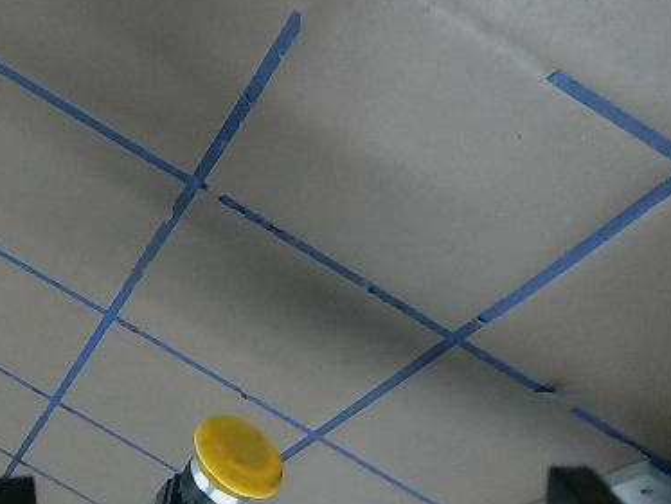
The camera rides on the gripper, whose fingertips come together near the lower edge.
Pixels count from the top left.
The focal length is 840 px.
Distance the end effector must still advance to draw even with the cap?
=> Approximately 0.266 meters.
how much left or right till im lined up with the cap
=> 0.007 meters to the left.
